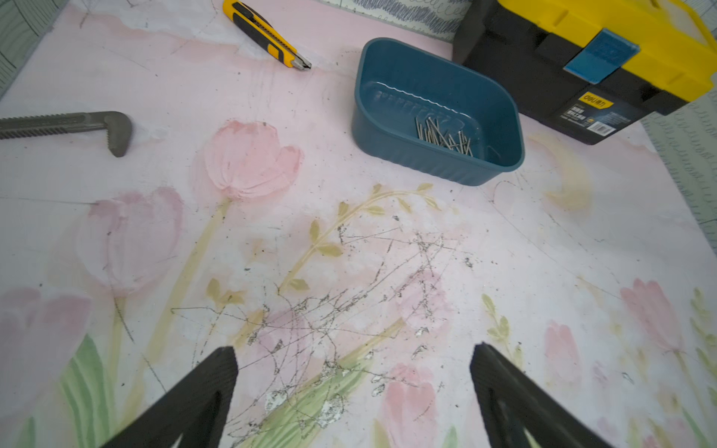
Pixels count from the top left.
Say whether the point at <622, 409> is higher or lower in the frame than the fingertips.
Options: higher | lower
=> lower
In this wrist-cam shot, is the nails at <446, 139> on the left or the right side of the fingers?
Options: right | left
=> right
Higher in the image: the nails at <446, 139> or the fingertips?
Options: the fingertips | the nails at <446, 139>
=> the nails at <446, 139>
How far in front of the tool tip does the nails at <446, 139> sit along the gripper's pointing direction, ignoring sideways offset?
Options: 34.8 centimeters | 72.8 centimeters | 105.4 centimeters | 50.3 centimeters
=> 34.8 centimeters
